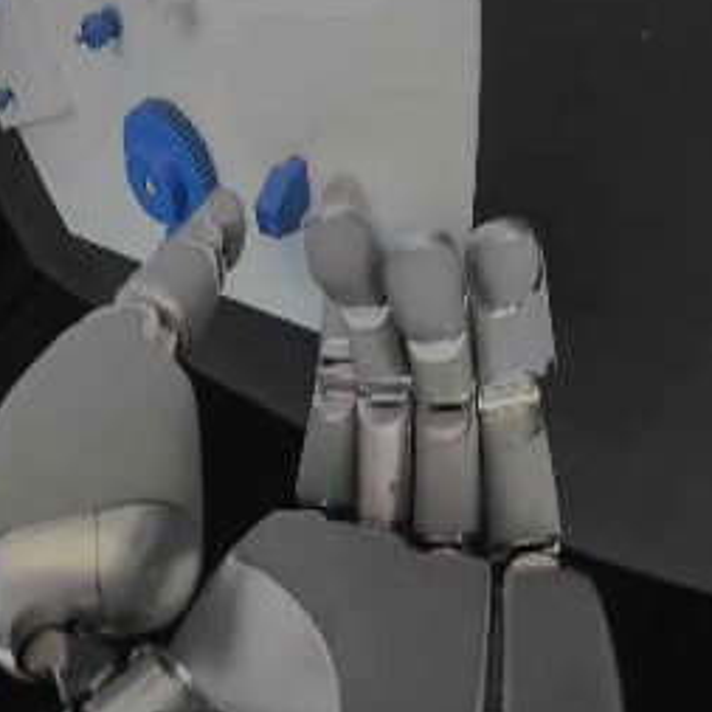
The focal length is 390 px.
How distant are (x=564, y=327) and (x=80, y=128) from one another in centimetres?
28.7

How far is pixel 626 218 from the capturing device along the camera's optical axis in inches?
4.10

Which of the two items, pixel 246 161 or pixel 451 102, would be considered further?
pixel 246 161

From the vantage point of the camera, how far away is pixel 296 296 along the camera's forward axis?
0.616 feet

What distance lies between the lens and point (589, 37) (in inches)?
3.07

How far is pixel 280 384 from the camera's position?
0.28 metres

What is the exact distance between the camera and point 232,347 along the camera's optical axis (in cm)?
27.7

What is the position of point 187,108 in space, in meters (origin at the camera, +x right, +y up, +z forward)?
(-0.072, 0.086, 0.139)

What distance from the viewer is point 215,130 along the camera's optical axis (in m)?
0.14

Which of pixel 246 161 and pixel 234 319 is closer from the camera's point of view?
pixel 246 161

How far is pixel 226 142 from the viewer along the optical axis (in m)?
0.14

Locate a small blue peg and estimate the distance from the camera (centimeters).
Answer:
(282, 198), 12.5 centimeters

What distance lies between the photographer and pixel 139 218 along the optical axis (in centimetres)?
21.8

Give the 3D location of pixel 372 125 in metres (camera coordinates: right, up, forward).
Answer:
(0.007, 0.061, 0.117)

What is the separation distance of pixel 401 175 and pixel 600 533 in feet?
0.72

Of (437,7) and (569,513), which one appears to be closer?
(437,7)

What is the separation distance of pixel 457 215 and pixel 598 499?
0.16 meters

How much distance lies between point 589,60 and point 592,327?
0.08m
